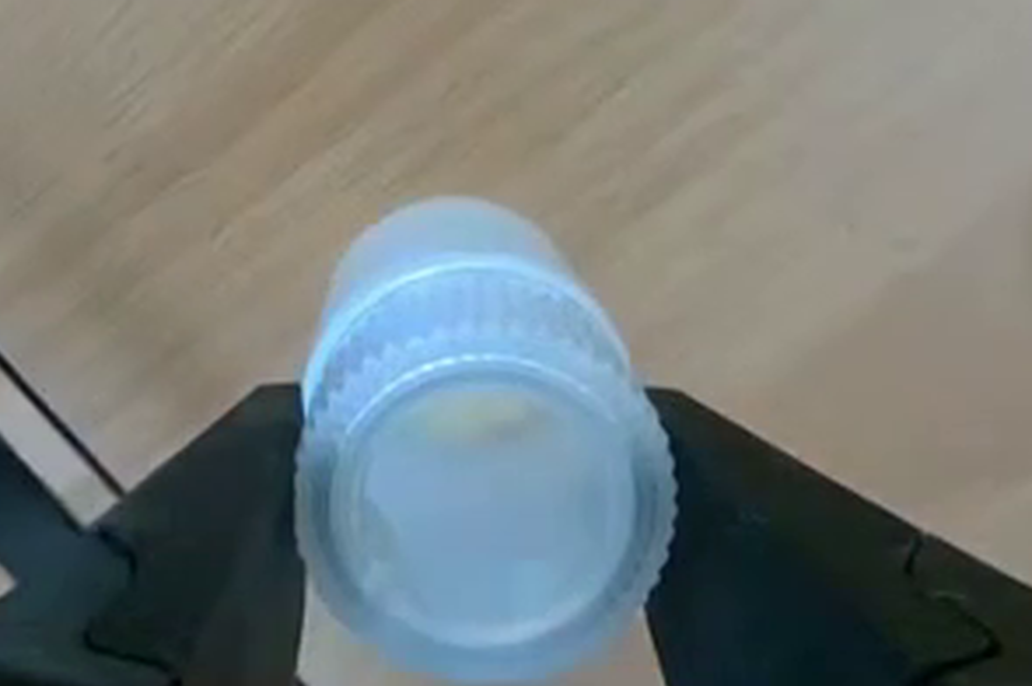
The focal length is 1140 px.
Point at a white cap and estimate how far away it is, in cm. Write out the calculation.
Position in the image: (477, 467)
Edge pixels: (302, 441), (666, 441)
Size in pixels = 666 - 302 = 364 px
Real size ≈ 2.9 cm
Distance from the camera = focal length * real size / size in pixels = 1140 * 2.9 / 364 = 9.1 cm
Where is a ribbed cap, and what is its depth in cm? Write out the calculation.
Position in the image: (634, 526)
Edge pixels: (302, 441), (666, 441)
Size in pixels = 666 - 302 = 364 px
Real size ≈ 2.9 cm
Distance from the camera = focal length * real size / size in pixels = 1140 * 2.9 / 364 = 9.1 cm
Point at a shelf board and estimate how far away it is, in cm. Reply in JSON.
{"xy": [939, 64], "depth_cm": 15.3}
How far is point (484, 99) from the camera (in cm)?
15.7
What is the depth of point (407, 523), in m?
0.091
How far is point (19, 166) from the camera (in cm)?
16.1
